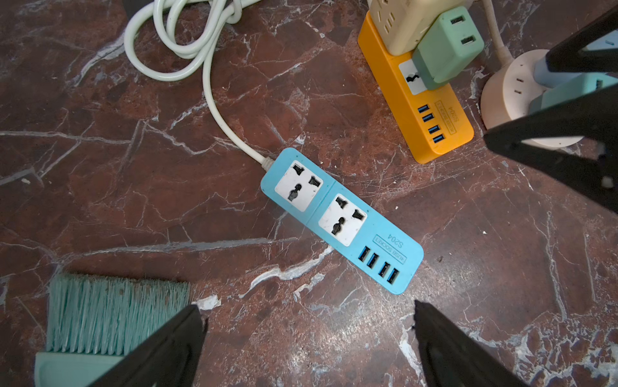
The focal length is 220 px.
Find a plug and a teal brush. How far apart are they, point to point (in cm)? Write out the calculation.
Plug: pixel (451, 44), depth ≈ 17.4 cm
Teal brush: pixel (106, 312), depth ≈ 19.7 cm
Difference in the image plane ≈ 36.8 cm
Depth difference = 19.7 − 17.4 = 2.3 cm
Total distance = √(difference in the image plane² + depth difference²) = √(36.8² + 2.3²) = 36.9 cm
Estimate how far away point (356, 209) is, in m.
0.198
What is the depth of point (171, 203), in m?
0.221
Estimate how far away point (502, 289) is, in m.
0.226
